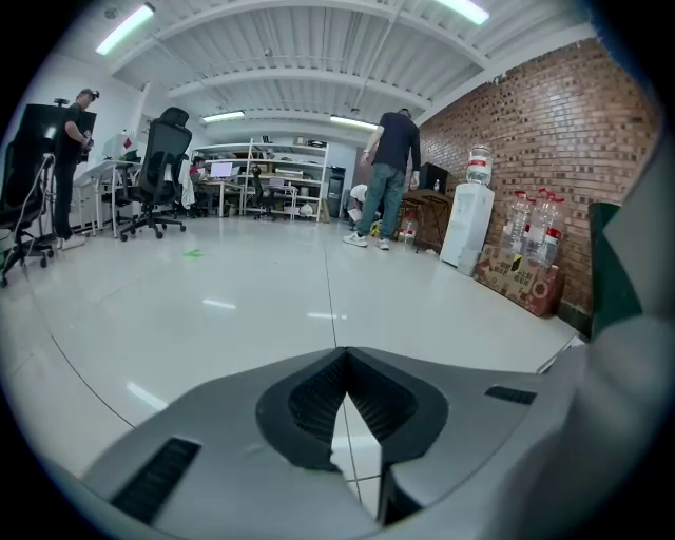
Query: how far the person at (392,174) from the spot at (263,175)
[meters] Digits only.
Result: 3.5
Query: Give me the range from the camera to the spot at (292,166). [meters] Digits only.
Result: 3.7
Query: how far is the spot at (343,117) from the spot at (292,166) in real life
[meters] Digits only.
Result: 1.7
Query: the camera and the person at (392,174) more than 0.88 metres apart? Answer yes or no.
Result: yes
